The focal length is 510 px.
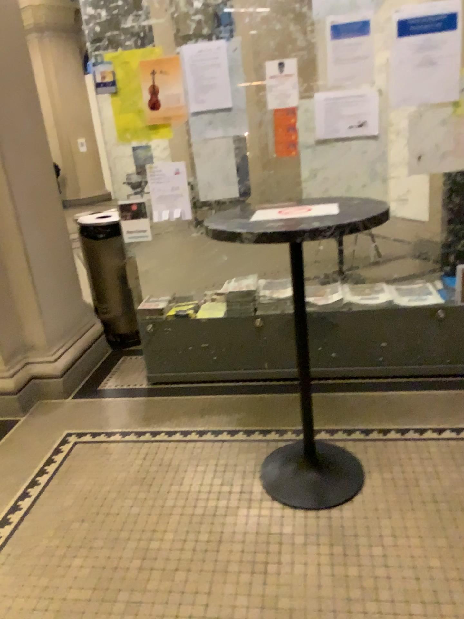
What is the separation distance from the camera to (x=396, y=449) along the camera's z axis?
2256 millimetres

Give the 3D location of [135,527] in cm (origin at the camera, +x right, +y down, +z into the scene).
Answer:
(-37, 86, 196)

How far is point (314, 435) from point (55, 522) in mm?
1184

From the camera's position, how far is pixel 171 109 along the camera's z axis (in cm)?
255

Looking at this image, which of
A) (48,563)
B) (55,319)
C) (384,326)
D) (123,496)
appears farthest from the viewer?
(55,319)

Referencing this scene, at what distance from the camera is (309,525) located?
6.18 feet

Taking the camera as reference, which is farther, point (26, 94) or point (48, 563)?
point (26, 94)

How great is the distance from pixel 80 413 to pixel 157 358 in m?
0.54

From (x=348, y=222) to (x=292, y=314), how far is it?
737 mm

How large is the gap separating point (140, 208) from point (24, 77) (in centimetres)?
106

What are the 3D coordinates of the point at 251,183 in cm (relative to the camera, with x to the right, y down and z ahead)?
(11, -62, 266)

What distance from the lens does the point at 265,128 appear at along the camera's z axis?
2.53m

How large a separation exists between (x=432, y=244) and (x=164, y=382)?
169cm

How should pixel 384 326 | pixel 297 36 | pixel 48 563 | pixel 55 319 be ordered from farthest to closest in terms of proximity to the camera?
pixel 55 319, pixel 384 326, pixel 297 36, pixel 48 563

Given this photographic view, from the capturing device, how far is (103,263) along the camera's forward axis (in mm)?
3547

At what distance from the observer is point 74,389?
10.2 ft

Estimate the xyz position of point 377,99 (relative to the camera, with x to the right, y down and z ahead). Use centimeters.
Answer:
(69, -96, 240)

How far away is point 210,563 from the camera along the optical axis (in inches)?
69.4

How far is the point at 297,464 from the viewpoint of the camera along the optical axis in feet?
7.24

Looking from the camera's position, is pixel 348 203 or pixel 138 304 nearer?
pixel 348 203

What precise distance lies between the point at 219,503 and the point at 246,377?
103cm

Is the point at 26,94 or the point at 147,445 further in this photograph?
the point at 26,94

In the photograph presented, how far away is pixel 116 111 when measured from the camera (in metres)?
2.63
